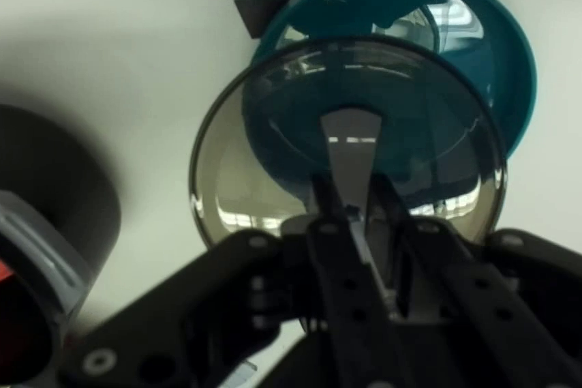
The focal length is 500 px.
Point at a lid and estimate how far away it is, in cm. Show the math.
Pixel: (377, 76)
Opposite edges: (196, 142), (498, 137)
Span in the image = sqrt((498 - 196)^2 + (142 - 137)^2) = 302 px
True span ≈ 10.4 cm
Depth = focal length * true span / span in the image = 500 * 10.4 / 302 = 17.2 cm
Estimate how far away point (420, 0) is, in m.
0.189
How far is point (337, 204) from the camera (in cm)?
14.3
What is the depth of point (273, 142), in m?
0.179
